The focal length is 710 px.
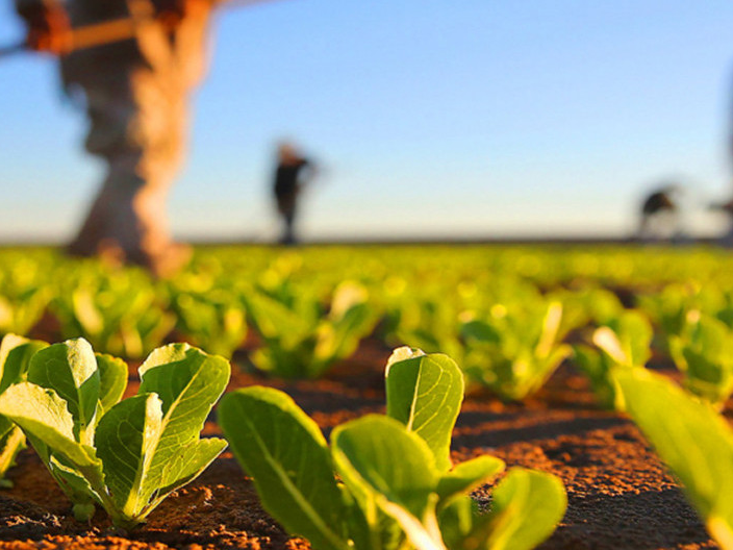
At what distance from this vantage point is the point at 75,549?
94 cm

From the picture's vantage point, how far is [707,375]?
2079 millimetres

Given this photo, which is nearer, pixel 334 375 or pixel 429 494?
pixel 429 494

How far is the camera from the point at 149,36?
874 centimetres

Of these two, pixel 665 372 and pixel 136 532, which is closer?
pixel 136 532

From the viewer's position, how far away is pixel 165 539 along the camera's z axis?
3.45ft

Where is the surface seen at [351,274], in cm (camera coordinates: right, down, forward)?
(-11, 0, 516)

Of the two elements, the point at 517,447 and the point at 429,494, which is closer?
the point at 429,494

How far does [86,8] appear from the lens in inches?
350

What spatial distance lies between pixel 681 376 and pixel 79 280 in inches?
120

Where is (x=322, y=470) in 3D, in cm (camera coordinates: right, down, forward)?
(-6, 25, 89)

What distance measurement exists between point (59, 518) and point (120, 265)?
7.51 metres

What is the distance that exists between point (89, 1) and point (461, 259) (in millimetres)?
5835

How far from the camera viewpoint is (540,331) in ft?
7.38

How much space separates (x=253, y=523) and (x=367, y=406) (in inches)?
37.1

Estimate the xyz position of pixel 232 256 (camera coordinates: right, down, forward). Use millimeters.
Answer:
(-1717, -232, 8989)

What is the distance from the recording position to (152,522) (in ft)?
3.67

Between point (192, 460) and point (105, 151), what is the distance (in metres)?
8.69

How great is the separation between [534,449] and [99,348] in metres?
1.79

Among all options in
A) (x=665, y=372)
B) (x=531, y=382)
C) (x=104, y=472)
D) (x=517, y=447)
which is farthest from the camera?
(x=665, y=372)

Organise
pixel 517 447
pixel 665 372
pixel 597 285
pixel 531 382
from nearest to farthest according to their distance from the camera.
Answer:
1. pixel 517 447
2. pixel 531 382
3. pixel 665 372
4. pixel 597 285

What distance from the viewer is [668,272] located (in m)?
7.52

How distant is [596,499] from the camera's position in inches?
50.6
